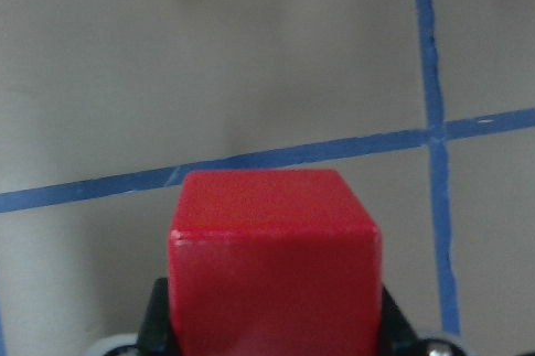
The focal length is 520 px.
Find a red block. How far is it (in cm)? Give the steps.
Position in the image: (275, 289)
Opposite edges: (170, 276), (380, 276)
Apparent span = 380 − 170 = 210 px
Real span ≈ 5.2 cm
Distance = focal length × real span ÷ apparent span = 520 × 5.2 ÷ 210 = 12.9 cm
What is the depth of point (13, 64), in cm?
25.4
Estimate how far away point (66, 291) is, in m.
0.27
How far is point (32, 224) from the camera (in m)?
0.27
